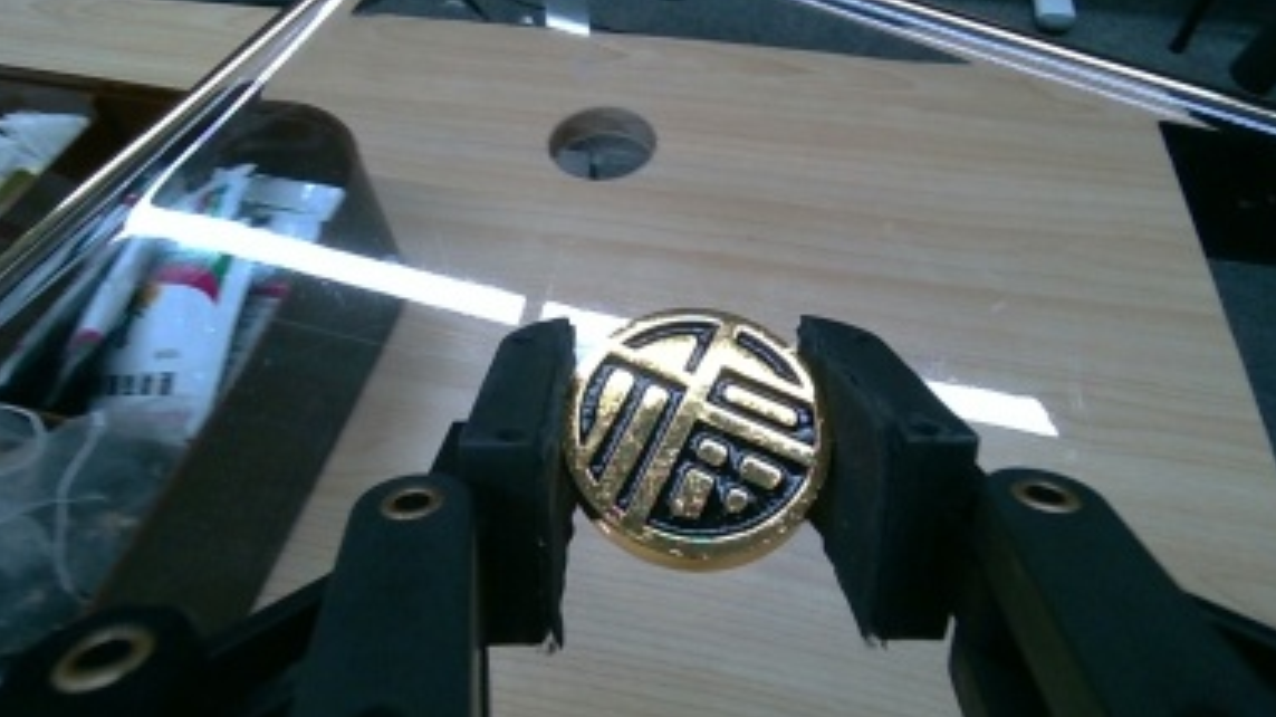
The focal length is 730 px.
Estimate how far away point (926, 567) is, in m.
0.07
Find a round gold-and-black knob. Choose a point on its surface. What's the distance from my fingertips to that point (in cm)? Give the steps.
Where the fingertips would meet: at (682, 363), depth ~ 11.2 cm
Round gold-and-black knob: at (694, 423), depth ~ 8.7 cm
Ahead = object depth - fingertip depth = 8.7 - 11.2 = -2.5 cm
Right of the fingertips ~ 0.0 cm
Down from the fingertips ~ 0.6 cm
Distance = sqrt(ahead**2 + right**2 + down**2) = sqrt((-2.5)**2 + 0.0**2 + 0.6**2) = 2.6 cm
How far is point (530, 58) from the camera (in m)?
0.38
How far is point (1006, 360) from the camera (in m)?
0.26
